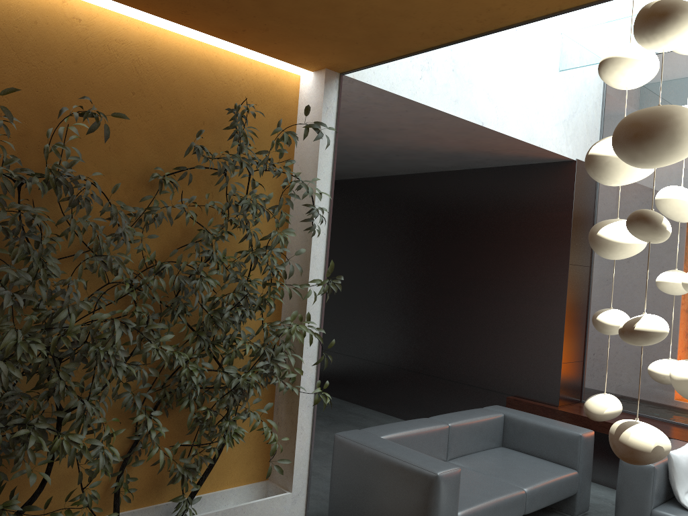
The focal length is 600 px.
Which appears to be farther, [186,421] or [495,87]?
[495,87]

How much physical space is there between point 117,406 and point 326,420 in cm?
404

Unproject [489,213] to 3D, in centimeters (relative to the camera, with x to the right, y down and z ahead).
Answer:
(158, -49, 648)

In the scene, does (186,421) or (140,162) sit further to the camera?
(186,421)

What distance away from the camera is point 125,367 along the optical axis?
269cm

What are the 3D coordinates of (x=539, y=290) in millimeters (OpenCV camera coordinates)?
(1964, 327, 5974)

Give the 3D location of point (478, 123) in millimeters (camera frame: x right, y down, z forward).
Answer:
(1067, -1067, 4722)

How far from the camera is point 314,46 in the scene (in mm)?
3306

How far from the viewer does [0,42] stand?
270 centimetres

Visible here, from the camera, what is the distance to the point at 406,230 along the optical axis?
7.36 meters

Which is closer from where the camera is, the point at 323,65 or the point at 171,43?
the point at 171,43

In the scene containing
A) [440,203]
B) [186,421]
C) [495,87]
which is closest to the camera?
[186,421]

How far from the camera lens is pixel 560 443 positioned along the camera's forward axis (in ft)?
15.3

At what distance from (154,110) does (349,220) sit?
16.7ft

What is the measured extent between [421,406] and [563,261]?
2.43 meters

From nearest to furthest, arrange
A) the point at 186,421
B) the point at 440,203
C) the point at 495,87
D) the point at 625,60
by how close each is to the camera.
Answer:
the point at 625,60
the point at 186,421
the point at 495,87
the point at 440,203

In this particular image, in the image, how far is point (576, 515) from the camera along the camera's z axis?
457cm

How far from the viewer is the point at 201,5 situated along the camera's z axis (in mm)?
2873

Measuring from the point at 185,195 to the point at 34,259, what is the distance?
939 millimetres

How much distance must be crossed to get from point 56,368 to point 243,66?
2.01 metres

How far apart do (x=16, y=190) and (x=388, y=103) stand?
2549 millimetres

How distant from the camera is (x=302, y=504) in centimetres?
368

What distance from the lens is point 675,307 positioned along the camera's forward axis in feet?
18.0
